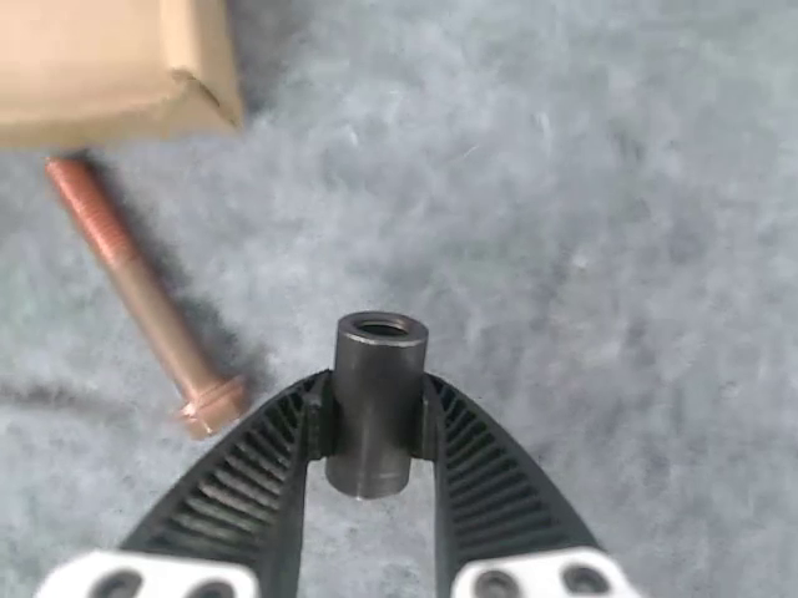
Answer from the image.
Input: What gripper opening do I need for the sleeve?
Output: Roughly 0.019 m
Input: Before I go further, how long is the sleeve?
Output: Roughly 0.041 m
